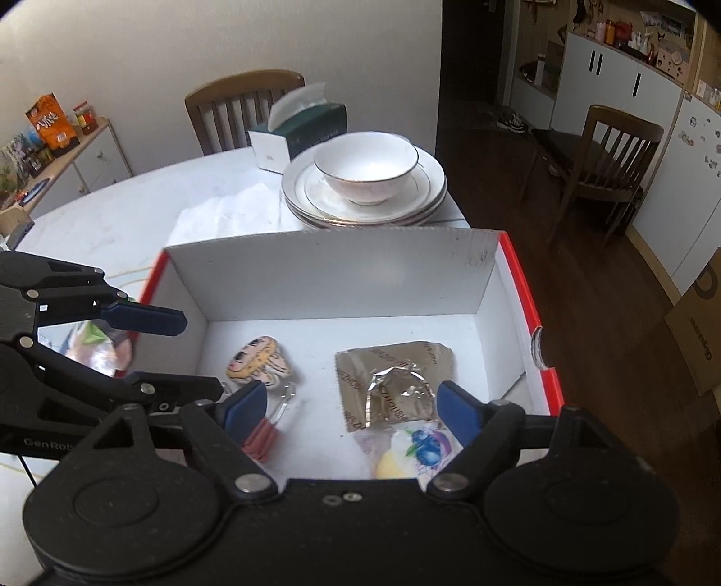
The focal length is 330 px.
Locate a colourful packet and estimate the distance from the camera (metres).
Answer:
[99, 347], 0.254 metres

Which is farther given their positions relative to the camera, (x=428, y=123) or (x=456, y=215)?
(x=428, y=123)

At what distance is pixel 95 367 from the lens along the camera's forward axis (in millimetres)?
248

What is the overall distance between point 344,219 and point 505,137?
2.371 metres

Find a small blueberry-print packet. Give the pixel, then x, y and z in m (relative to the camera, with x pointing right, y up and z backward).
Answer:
(415, 450), at (0.040, -0.091, -0.199)

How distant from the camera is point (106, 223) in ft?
1.552

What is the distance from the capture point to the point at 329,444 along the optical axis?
25.1 centimetres

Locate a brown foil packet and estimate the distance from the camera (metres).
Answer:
[391,374], 0.229 metres

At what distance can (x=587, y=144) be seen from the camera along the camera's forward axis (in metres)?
0.894

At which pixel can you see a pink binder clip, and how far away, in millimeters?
(262, 436), 239 millimeters

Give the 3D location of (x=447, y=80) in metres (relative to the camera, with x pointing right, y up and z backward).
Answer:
(0.791, 1.905, -2.269)

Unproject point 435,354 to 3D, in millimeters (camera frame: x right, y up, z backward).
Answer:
(64, -36, -255)

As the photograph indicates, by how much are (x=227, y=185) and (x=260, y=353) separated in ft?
1.121

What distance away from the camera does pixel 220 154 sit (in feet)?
1.840

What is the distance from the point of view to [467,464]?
6.2cm

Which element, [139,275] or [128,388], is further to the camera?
[139,275]

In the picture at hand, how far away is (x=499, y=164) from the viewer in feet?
6.006

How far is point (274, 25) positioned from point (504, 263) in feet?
3.672

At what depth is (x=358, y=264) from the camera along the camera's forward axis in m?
0.264

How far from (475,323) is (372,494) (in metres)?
0.279

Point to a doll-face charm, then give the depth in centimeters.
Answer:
(257, 362), 26.4 centimeters
